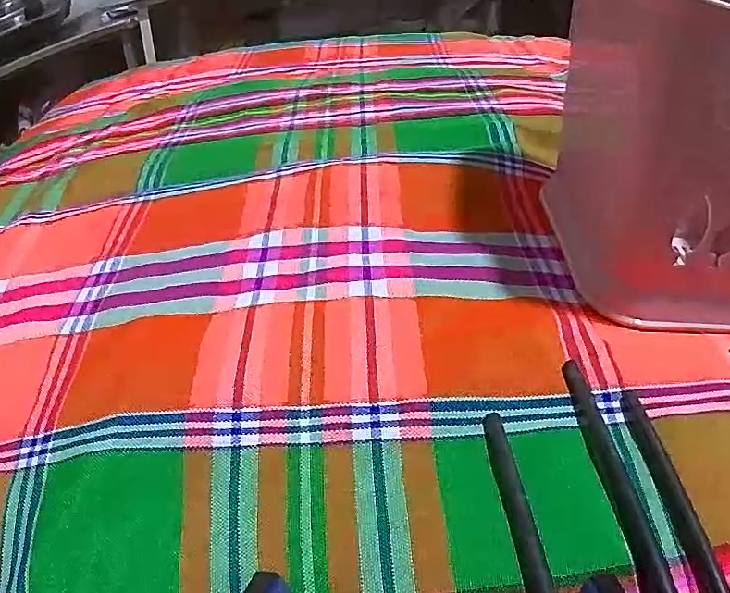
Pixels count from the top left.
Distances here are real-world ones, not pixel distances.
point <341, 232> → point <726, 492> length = 0.155 m
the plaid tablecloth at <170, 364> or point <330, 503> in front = point <330, 503>
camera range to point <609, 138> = 0.165 m
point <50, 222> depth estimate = 0.242 m
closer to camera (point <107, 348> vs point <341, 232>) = point <107, 348>
